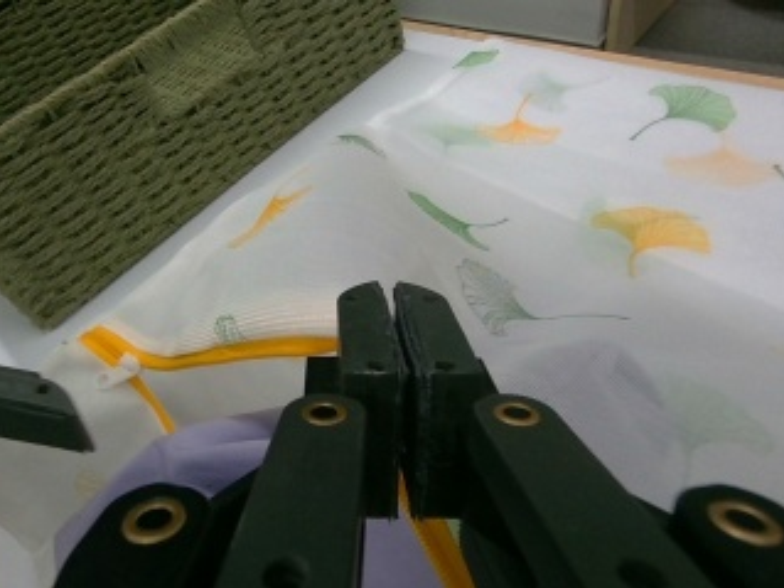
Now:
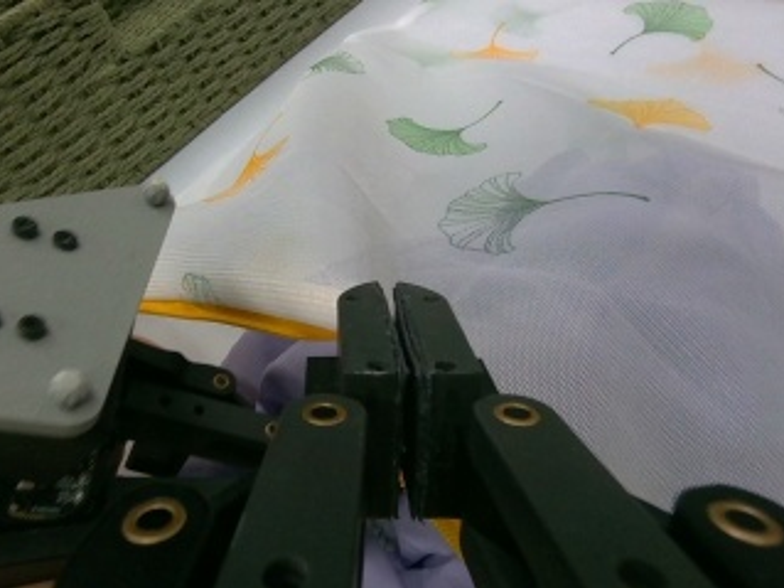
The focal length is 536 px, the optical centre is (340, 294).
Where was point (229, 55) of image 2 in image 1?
[263, 113]
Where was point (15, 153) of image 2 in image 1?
[60, 211]
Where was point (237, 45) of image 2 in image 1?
[271, 104]
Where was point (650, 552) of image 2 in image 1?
on the gripper
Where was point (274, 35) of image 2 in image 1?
[307, 94]
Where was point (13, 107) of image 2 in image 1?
[61, 170]
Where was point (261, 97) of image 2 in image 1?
[291, 152]
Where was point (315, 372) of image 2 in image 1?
on the gripper
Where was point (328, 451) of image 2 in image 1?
on the gripper
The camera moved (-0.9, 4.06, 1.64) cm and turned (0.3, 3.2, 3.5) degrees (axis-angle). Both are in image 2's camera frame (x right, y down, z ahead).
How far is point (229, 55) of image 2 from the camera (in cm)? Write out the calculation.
Same point in image 1: (263, 113)
Lens distortion: small
With the camera's turn undone = (263, 113) rotated by (-0.3, -3.2, -3.5) degrees = (221, 120)
Disparity in y = 120 − 55 = 65 px
Pixels from centre = 120 − 294 = -174 px
Depth = (focal length × move down − pixels from centre × move ahead) / disparity = (536 × 4.06 − (-174) × 1.64) / 65 = (2176.16 − (-285.36)) / 65 = 2461.52 / 65 = 37.9 cm
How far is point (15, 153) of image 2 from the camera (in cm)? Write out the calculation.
Same point in image 1: (60, 211)
Lens distortion: small
With the camera's turn undone = (60, 211) rotated by (-0.3, -3.2, -3.5) degrees = (16, 230)
Disparity in y = 230 − 153 = 77 px
Pixels from centre = 230 − 294 = -64 px
Depth = (focal length × move down − pixels from centre × move ahead) / disparity = (536 × 4.06 − (-64) × 1.64) / 77 = (2176.16 − (-104.96)) / 77 = 2281.12 / 77 = 29.6 cm
